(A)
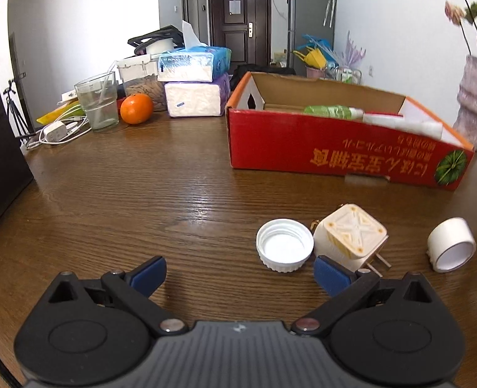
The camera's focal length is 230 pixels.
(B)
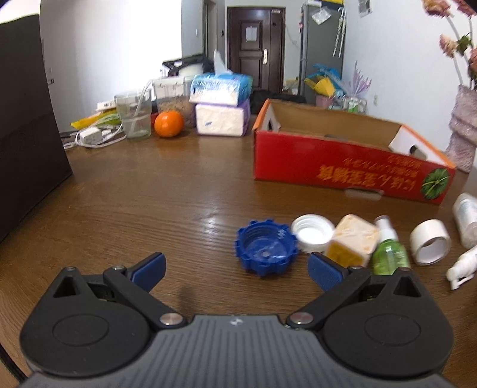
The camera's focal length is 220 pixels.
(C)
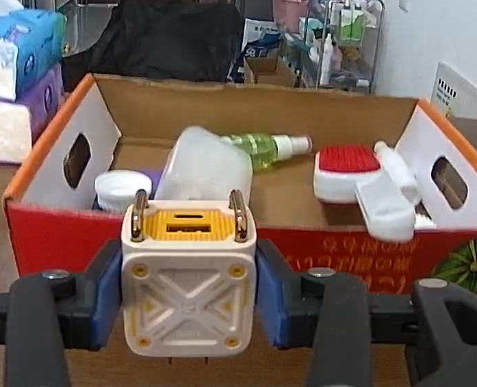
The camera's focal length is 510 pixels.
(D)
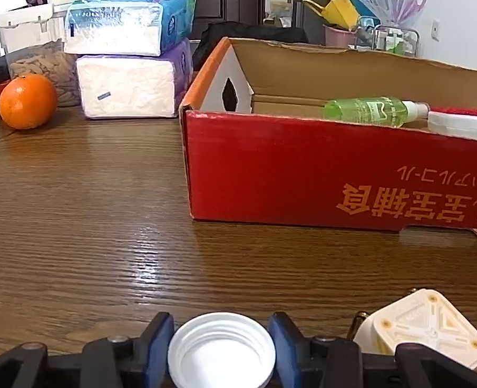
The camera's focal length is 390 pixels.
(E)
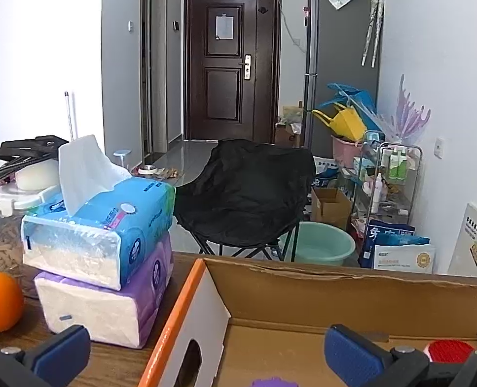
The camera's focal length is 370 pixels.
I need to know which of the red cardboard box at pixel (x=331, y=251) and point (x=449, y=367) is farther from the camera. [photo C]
For the red cardboard box at pixel (x=331, y=251) versus point (x=449, y=367), the deeper object is the red cardboard box at pixel (x=331, y=251).
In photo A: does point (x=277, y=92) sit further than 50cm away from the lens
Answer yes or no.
no
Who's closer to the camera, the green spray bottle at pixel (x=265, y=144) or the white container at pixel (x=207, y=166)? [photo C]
Between the green spray bottle at pixel (x=265, y=144) and the white container at pixel (x=207, y=166), the one more in the foreground is the white container.
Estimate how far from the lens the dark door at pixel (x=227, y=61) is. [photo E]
The distance between the camera and the dark door at pixel (x=227, y=61) comes out to 430.2cm.
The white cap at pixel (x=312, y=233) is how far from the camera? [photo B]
Along the camera's viewing axis, the white cap at pixel (x=312, y=233) is 19.6cm out.
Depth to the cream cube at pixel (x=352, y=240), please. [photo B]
The range from the camera to the cream cube at pixel (x=352, y=240) is 16.4cm.
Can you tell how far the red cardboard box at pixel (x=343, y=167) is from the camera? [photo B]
The distance from the camera to the red cardboard box at pixel (x=343, y=167) is 26.1cm.
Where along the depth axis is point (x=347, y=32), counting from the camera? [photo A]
Looking through the camera, point (x=347, y=32) is about 174.9cm away.
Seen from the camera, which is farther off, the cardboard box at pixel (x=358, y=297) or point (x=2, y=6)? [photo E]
Looking at the cardboard box at pixel (x=358, y=297) and point (x=2, y=6), the one further back is point (x=2, y=6).
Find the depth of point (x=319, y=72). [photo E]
The distance between the camera and point (x=319, y=72) comes out to 266.1cm.
